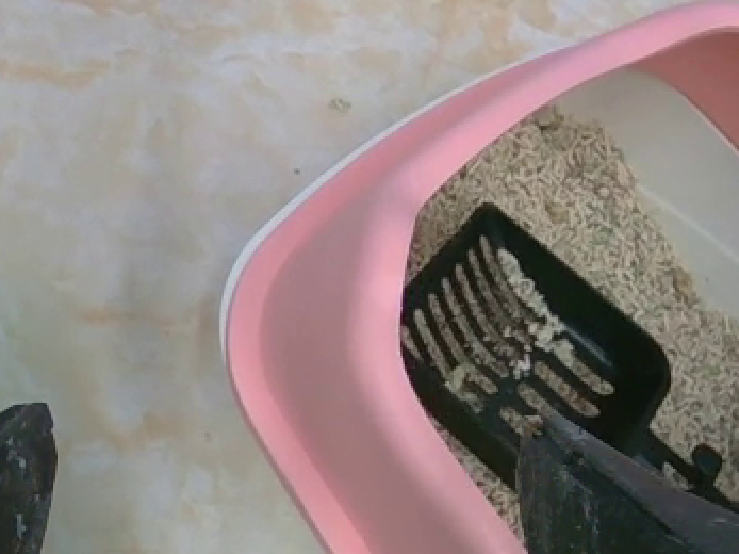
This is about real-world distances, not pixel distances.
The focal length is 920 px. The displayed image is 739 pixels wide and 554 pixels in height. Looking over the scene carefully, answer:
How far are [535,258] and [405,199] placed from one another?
15.1 centimetres

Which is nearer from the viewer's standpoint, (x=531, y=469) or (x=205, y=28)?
(x=531, y=469)

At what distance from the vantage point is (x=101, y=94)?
0.463 meters

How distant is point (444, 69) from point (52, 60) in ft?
0.701

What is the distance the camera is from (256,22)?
50.5 cm

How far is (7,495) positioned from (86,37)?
39.7cm

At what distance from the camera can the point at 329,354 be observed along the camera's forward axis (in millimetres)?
293

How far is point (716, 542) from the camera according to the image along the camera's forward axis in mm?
94

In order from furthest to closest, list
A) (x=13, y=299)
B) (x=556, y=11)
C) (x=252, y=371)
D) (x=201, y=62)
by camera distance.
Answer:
(x=556, y=11) > (x=201, y=62) > (x=13, y=299) > (x=252, y=371)

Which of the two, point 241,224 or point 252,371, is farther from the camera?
point 241,224

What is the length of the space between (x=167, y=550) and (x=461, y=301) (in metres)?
0.168

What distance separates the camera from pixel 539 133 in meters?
0.482

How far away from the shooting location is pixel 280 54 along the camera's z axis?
1.644 feet

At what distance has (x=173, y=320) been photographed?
432 mm

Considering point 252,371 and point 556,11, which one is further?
point 556,11

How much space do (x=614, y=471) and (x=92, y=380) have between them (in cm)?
33.6

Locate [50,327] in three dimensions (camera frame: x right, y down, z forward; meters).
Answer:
(-0.149, 0.023, 0.414)

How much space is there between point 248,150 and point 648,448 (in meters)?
0.242

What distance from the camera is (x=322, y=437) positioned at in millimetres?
321

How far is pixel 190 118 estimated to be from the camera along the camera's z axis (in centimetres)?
47.3

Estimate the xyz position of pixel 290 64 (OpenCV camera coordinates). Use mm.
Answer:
(-44, -114, 501)

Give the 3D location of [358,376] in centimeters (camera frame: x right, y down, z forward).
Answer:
(-0.4, 3.1, 29.1)

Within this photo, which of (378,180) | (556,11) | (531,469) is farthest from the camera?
(556,11)
